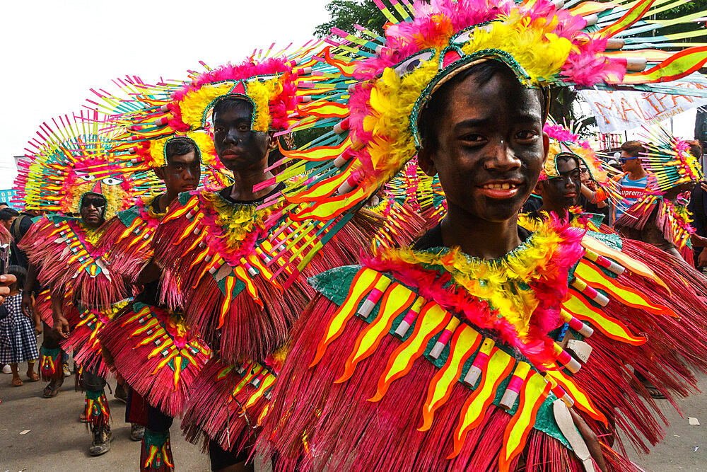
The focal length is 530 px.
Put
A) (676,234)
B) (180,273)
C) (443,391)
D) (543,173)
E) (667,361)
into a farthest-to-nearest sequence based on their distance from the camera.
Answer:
(676,234), (543,173), (180,273), (667,361), (443,391)

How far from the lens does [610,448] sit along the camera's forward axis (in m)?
1.33

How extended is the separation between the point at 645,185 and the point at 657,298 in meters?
5.13

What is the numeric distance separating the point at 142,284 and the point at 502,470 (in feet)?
9.57

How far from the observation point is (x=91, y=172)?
17.2 feet

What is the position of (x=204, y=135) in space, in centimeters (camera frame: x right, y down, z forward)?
(-99, -67, 351)

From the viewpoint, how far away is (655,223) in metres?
5.70

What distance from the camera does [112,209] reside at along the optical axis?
5.70 m

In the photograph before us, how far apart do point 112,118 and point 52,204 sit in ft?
8.35

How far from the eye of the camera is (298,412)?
56.2 inches

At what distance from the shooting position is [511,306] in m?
1.44

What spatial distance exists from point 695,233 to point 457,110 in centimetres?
684

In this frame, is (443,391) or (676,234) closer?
(443,391)

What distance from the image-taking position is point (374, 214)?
9.68 ft

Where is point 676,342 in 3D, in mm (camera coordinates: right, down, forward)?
(931, 305, 1513)

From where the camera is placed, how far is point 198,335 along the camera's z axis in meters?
2.82

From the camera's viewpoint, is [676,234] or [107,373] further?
[676,234]

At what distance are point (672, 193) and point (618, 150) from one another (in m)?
0.78

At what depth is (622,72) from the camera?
1314 mm

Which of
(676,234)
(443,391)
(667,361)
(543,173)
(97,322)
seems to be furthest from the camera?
(676,234)

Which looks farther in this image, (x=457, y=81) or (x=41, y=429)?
(x=41, y=429)

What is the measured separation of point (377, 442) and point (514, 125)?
0.86 m

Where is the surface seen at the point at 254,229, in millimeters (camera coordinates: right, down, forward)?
(-530, -34, 2807)
